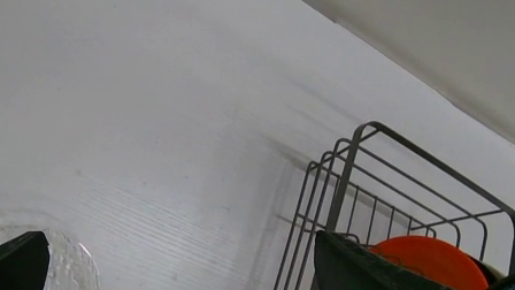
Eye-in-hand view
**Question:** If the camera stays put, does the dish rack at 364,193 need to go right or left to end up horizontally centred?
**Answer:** Left.

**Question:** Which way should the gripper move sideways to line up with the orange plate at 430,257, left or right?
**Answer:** Right.

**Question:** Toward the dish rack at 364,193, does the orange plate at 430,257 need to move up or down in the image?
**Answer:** Up.

